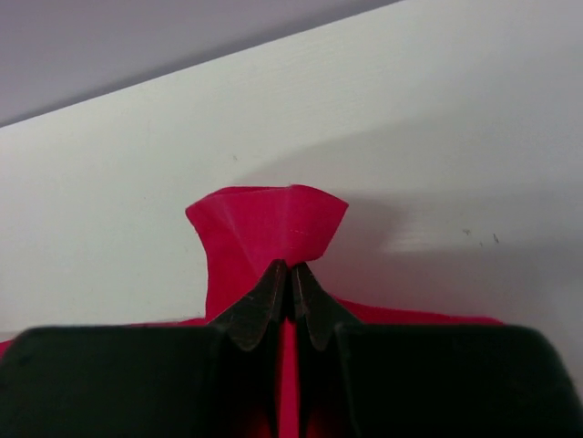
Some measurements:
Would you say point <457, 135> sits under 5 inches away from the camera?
Nope.
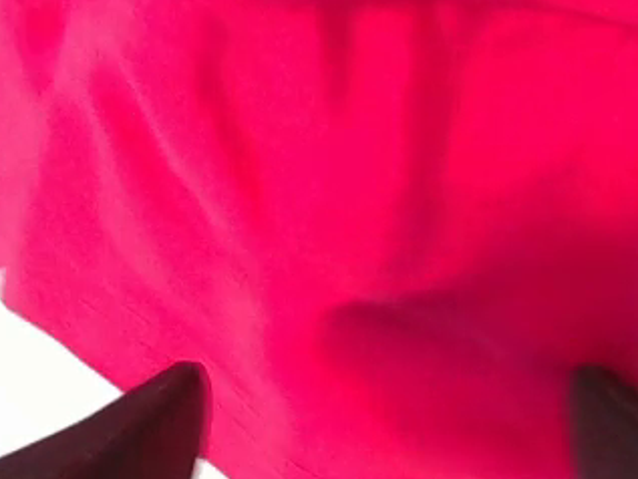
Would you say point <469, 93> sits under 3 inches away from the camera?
Nope.
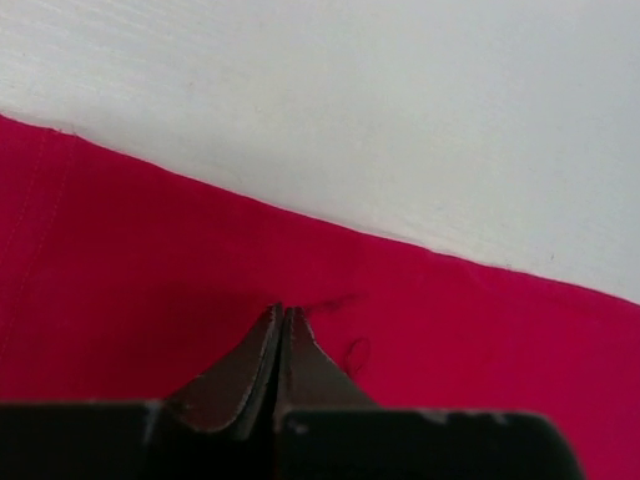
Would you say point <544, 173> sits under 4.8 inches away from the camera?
Nope.
